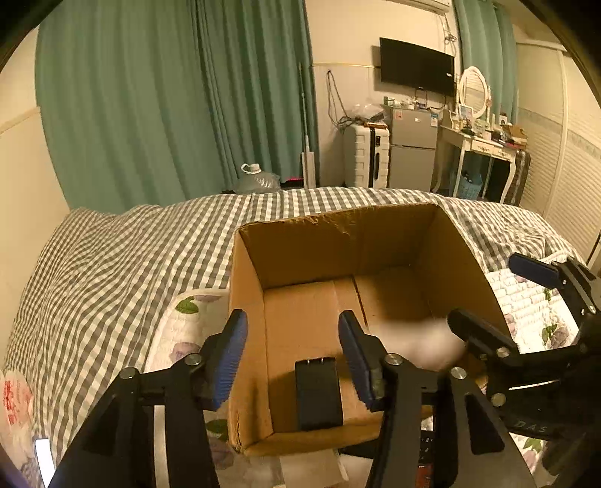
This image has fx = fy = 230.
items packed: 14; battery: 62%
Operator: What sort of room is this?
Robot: It looks like a bedroom, with a bed, a wall-mounted TV and a dressing table.
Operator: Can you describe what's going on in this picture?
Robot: Black robotic grippers are positioned around an open cardboard box with a black object inside, on a bed with a checkered cover in a room with green curtains.
Operator: Estimate the camera's range to the flat black block @ 318,392.
Robot: 0.175 metres
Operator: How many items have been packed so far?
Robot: 14 items have been packed so far.
